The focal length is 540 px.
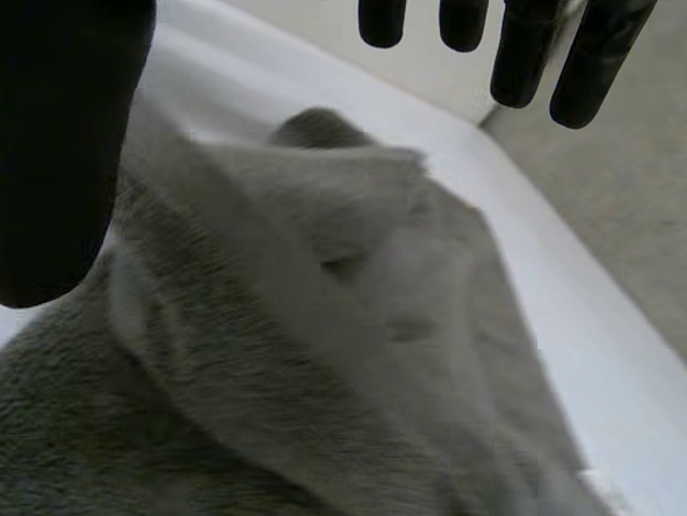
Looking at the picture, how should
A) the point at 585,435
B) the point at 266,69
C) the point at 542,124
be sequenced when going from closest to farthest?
the point at 585,435
the point at 266,69
the point at 542,124

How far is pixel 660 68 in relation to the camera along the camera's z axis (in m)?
0.701

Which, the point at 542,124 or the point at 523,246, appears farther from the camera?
the point at 542,124

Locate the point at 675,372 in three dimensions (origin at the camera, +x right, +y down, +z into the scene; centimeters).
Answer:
(37.3, 12.9, 59.1)

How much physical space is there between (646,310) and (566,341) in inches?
9.67

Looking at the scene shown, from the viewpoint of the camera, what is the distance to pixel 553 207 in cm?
80.1

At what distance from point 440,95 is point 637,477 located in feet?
2.081

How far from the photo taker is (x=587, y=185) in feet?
2.502

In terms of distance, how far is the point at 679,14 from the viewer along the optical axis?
0.692m

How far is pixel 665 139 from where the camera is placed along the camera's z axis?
683mm

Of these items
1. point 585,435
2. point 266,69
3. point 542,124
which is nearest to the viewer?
point 585,435

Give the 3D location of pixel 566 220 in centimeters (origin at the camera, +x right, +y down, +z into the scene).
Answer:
(33.0, -5.5, 77.8)

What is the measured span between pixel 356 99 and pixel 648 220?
414 mm

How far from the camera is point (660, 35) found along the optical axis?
70.7 centimetres

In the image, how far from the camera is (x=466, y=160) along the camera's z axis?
75.0 cm

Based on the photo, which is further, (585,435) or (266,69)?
(266,69)

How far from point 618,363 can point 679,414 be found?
0.243ft

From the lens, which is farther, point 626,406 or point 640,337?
point 640,337

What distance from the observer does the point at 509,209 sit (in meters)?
0.695

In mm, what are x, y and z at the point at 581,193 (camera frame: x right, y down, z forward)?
(348, -94, 766)

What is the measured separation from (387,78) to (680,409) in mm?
581

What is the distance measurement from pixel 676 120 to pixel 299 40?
0.514m

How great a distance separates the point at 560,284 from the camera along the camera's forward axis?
0.600 m
